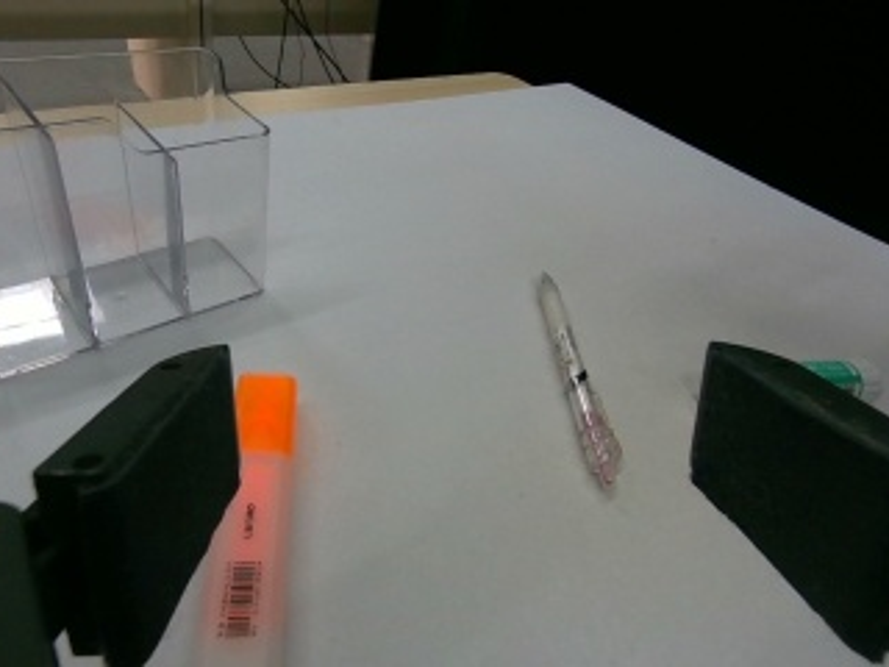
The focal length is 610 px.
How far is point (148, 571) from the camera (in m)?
0.066
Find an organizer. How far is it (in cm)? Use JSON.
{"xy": [79, 162], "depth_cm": 21.0}
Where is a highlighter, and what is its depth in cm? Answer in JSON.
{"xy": [248, 543], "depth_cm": 19.5}
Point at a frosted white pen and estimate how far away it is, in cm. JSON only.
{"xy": [598, 437], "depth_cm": 27.6}
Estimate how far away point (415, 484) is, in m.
0.240
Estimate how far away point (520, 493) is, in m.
0.246
